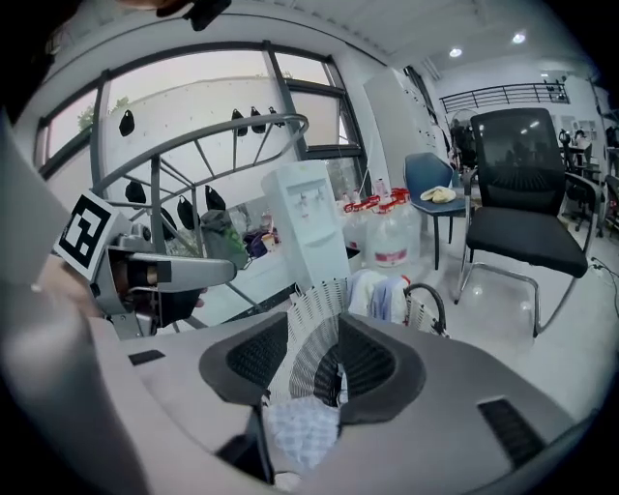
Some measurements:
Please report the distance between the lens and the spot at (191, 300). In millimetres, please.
129 millimetres
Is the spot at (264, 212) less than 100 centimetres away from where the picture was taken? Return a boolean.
False
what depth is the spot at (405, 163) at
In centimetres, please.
101 centimetres
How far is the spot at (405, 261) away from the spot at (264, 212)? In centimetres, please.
127 centimetres
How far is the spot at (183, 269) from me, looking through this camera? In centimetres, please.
10 centimetres
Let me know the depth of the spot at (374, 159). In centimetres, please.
155 centimetres
